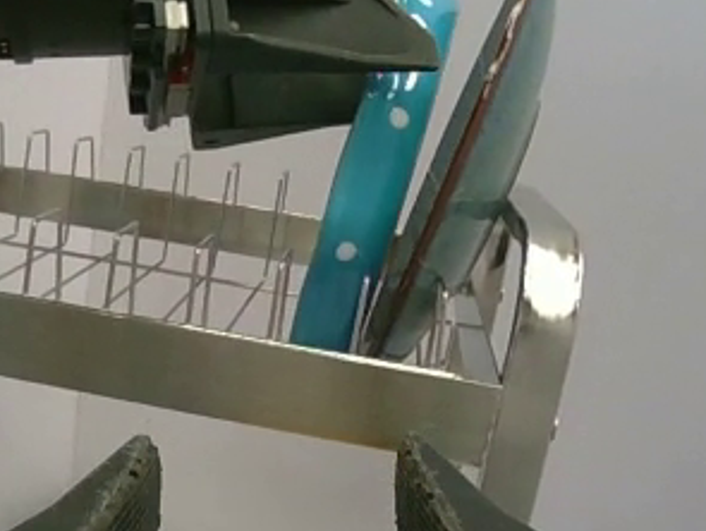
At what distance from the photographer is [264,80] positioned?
0.343 meters

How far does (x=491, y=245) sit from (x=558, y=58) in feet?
0.903

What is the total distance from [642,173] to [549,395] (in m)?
0.291

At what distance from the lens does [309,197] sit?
0.722 meters

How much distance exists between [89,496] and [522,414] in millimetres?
234

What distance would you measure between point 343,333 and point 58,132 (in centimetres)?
53.4

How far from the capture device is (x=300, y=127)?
1.163ft

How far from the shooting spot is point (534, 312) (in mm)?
326

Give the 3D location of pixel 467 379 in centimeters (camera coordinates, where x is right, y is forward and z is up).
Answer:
(4.0, 33.0, -4.0)

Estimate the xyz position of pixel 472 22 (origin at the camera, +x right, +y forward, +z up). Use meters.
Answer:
(0.077, 0.638, 0.159)

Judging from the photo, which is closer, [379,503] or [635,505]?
[635,505]

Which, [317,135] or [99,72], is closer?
[317,135]

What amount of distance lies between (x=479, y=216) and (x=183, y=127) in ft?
1.594

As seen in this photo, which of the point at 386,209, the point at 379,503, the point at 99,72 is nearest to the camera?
the point at 386,209

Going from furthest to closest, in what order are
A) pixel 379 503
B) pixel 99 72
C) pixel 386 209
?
pixel 99 72 > pixel 379 503 > pixel 386 209

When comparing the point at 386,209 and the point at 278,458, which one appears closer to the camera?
the point at 386,209

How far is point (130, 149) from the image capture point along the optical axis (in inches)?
32.71

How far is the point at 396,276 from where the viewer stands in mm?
342

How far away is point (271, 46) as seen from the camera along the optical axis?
0.998ft

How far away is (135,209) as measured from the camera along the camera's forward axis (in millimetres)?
560

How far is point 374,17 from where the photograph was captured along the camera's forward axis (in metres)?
0.326

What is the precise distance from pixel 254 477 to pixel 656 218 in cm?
39.1

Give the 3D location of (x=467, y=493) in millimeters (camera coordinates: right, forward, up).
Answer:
(14, 117, -29)
